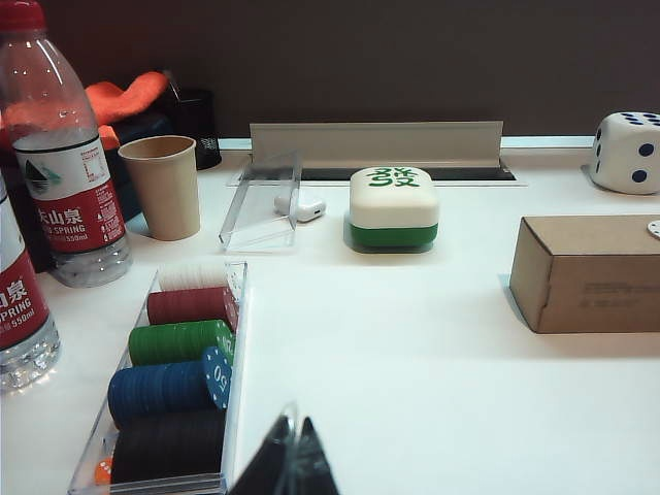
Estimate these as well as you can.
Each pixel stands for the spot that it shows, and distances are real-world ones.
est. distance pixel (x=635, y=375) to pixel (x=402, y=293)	17.4 centimetres.
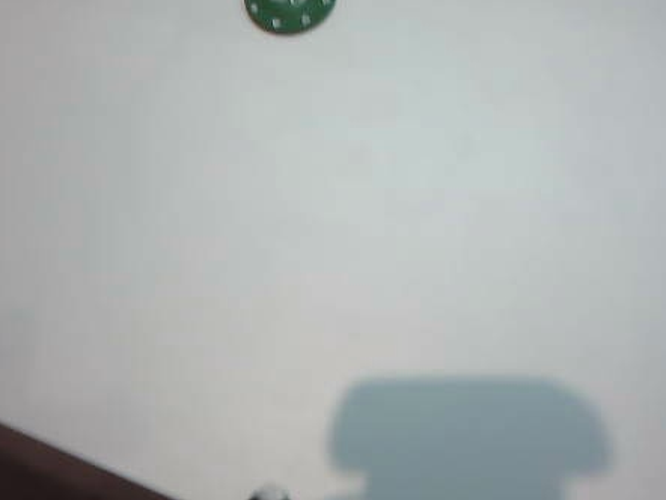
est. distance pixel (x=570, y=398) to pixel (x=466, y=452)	3.8 centimetres.
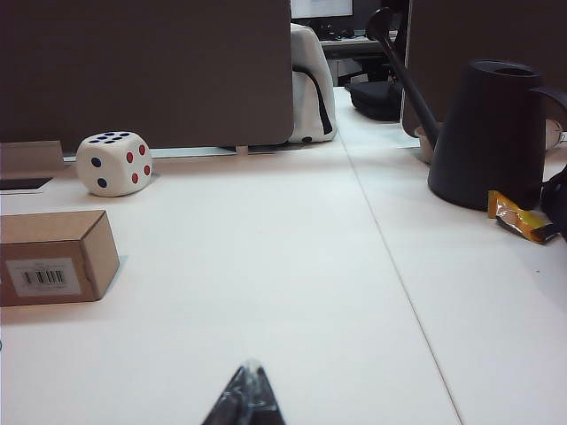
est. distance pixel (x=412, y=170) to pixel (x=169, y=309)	46.2 centimetres.
